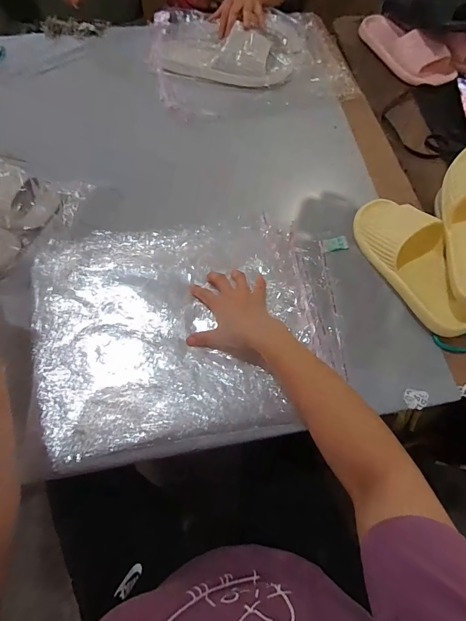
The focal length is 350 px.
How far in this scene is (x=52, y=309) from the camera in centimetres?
49.8

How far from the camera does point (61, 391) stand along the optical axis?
45.1 cm

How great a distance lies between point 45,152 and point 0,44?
23.1cm

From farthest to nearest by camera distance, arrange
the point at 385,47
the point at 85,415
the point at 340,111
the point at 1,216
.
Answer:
the point at 385,47
the point at 340,111
the point at 1,216
the point at 85,415

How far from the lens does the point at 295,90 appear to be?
2.349 ft

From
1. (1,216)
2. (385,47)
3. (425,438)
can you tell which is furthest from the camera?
(425,438)

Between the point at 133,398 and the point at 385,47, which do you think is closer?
the point at 133,398

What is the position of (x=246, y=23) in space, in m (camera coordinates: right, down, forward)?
(0.029, -0.609, 0.731)

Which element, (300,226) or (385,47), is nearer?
(300,226)

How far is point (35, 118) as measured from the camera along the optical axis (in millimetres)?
819

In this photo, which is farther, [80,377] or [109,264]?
[109,264]

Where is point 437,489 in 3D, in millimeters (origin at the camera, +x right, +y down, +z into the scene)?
(617, 542, 1042)

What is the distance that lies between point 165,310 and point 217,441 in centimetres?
19.9

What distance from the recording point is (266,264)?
0.55 meters

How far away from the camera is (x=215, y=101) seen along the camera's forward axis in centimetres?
71.7

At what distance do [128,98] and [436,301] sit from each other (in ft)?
3.12

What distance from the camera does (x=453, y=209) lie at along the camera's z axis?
47.3 centimetres

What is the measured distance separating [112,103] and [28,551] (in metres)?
1.15

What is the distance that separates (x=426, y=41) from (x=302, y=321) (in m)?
0.72

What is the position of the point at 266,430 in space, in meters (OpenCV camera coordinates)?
(0.044, 0.158, 0.454)

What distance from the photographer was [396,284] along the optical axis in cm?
50.8

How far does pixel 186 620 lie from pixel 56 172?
974mm

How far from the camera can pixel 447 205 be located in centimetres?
48.3
